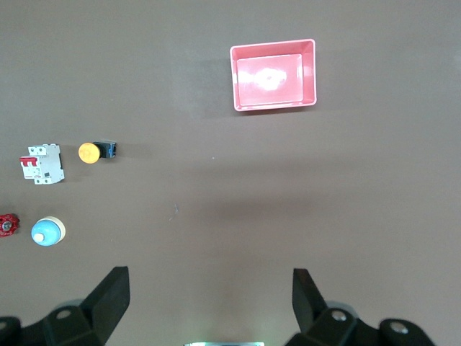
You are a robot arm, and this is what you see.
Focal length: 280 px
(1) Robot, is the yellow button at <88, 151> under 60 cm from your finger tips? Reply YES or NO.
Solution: YES
